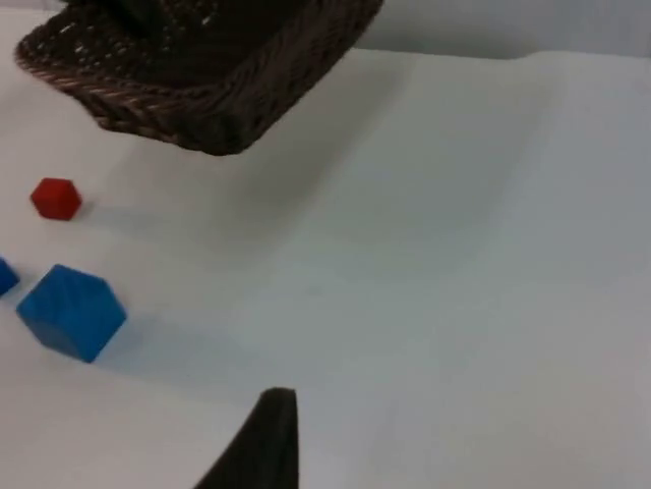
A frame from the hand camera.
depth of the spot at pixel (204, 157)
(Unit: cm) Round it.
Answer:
64 cm
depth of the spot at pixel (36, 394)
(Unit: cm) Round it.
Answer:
47 cm
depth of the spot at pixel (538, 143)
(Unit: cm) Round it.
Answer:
61 cm
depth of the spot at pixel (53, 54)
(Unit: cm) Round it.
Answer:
48 cm
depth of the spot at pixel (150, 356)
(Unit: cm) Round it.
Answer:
48 cm
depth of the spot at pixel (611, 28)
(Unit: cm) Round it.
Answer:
68 cm
